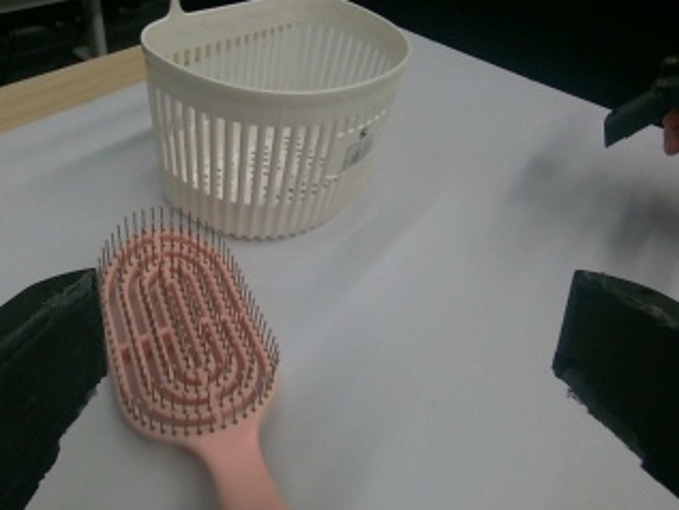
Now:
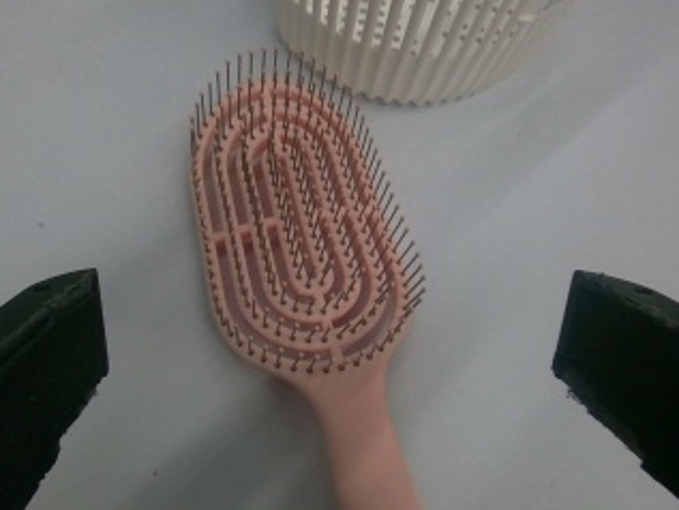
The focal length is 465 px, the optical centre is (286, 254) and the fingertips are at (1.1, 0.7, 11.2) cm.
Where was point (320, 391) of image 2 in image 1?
[207, 446]
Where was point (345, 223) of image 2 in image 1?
[222, 325]
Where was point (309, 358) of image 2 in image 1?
[198, 424]
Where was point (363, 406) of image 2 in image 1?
[242, 452]
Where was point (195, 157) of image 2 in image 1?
[103, 287]
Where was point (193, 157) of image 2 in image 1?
[101, 287]
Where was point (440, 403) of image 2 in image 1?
[308, 453]
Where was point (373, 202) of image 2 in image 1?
[244, 308]
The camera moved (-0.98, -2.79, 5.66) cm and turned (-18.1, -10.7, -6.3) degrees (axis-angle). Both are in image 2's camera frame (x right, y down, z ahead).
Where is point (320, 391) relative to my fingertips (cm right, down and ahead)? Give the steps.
Match in image 1: (207, 446)
Lens distortion: small
Corrected for the turn = (207, 446) rotated by (18.1, 10.7, 6.3) degrees = (286, 283)
Parallax in y = 283 - 391 = -108 px
Pixels from centre = 283 - 254 = 29 px
Depth = (focal length * move down - pixels from centre * move ahead) / parallax = (465 * (-2.79) - 29 * 5.66) / (-108) = (-1297.35 - 164.14) / (-108) = -1461.49 / (-108) = 13.5 cm
Right of the camera = (x - centre x) * depth / focal length = (320 - 286) * 13.5 / 465 = 1.0 cm
Down from the camera = (y - centre y) * depth / focal length = (391 - 254) * 13.5 / 465 = 4.0 cm
Offset = (right, down, depth) - fingertips = (1.0, 4.0, 13.5) - (1.1, 0.7, 11.2) = (-0.1, 3.3, 2.3) cm
If I closed now, would that point be between the fingertips? no
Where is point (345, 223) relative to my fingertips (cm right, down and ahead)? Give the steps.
Match in image 1: (222, 325)
Lens distortion: small
Corrected for the turn = (222, 325) rotated by (18.1, 10.7, 6.3) degrees = (311, 174)
Parallax in y = 174 - 223 = -49 px
Pixels from centre = 174 - 254 = -80 px
Depth = (focal length * move down - pixels from centre * move ahead) / parallax = (465 * (-2.79) - (-80) * 5.66) / (-49) = (-1297.35 - (-452.8)) / (-49) = -844.55 / (-49) = 17.2 cm
Right of the camera = (x - centre x) * depth / focal length = (345 - 286) * 17.2 / 465 = 2.2 cm
Down from the camera = (y - centre y) * depth / focal length = (223 - 254) * 17.2 / 465 = -1.1 cm
Offset = (right, down, depth) - fingertips = (2.2, -1.1, 17.2) - (1.1, 0.7, 11.2) = (1.1, -1.8, 6.0) cm
If I closed now, would that point be between the fingertips? no
